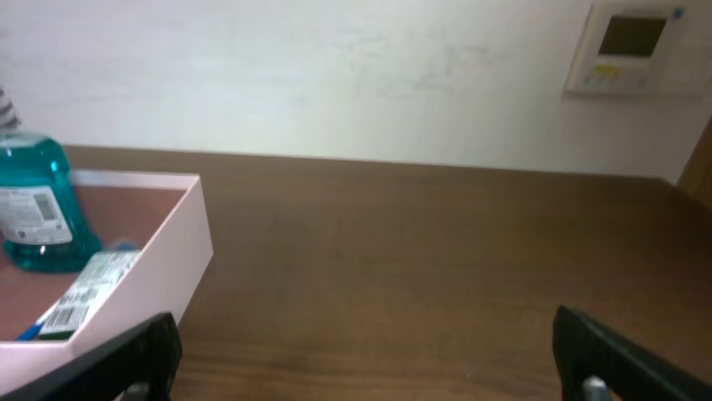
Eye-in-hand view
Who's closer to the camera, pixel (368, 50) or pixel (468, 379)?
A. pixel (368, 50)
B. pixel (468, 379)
B
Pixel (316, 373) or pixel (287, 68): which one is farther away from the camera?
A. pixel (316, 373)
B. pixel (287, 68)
B
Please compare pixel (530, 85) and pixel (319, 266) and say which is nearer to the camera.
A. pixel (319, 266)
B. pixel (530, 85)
A
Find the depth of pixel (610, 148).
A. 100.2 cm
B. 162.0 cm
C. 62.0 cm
C
